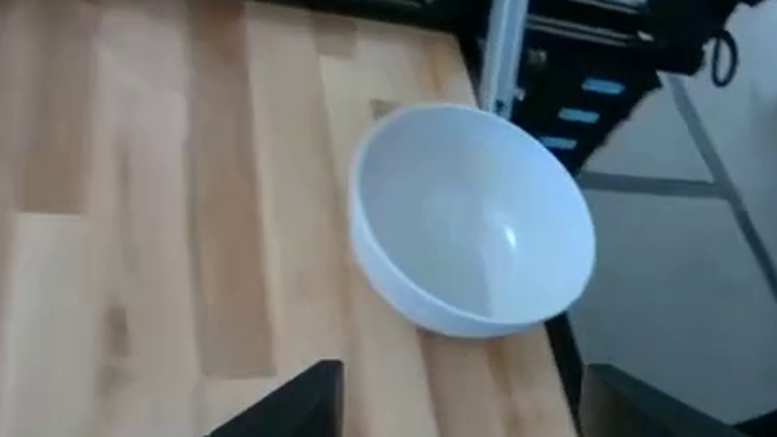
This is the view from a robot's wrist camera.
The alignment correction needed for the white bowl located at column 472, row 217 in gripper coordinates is 0.024 meters to the right and 0.040 meters down.
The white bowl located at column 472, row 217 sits 0.304 meters from the gripper's fingertips.
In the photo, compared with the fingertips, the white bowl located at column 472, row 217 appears higher.
